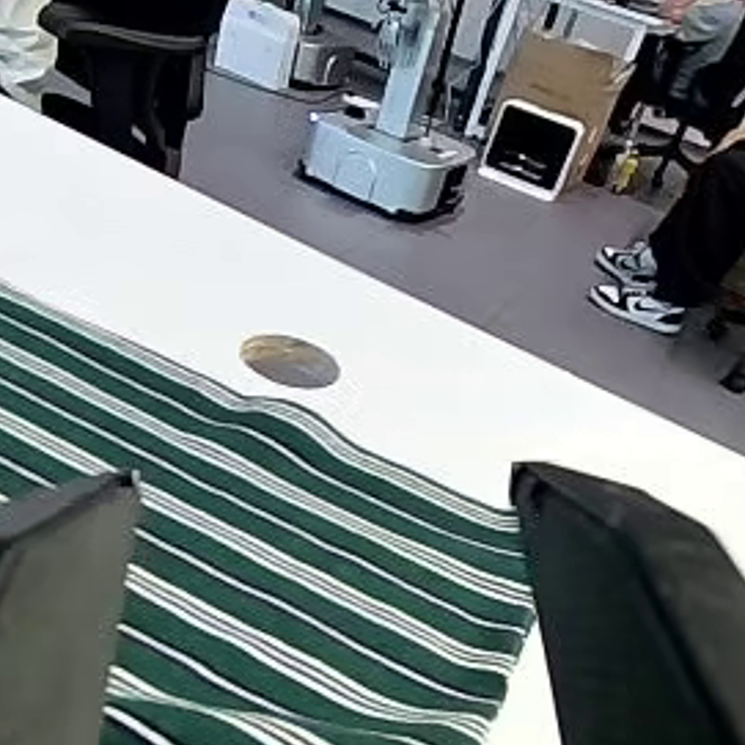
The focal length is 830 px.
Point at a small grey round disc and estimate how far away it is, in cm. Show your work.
Location: (292, 364)
Edges: (242, 346), (339, 378)
Apparent size = sqrt((339 - 242)^2 + (378 - 346)^2) = 102 px
True size ≈ 4.8 cm
Distance from the camera = focal length * true size / apparent size = 830 * 4.8 / 102 = 39.1 cm
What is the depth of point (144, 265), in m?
0.433
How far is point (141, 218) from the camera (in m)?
0.479
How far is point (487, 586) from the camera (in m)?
0.307
